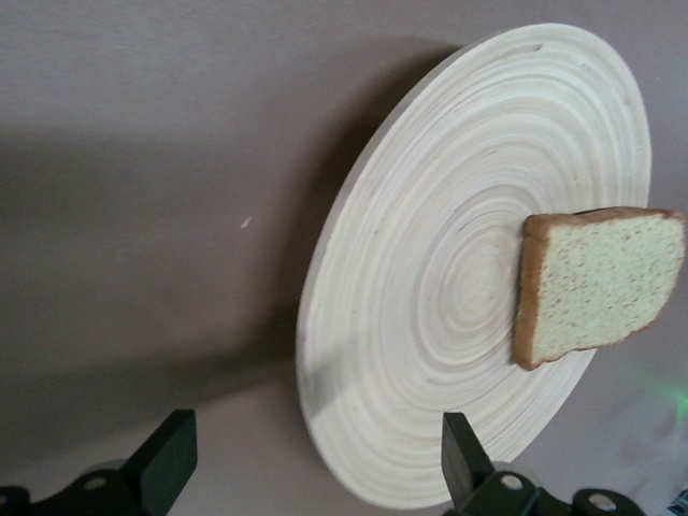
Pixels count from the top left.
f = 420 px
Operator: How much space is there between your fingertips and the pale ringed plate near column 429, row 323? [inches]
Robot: 4.4 inches
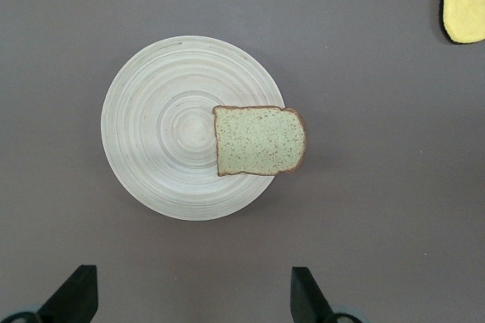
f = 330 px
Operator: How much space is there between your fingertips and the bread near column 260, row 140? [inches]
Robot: 14.3 inches
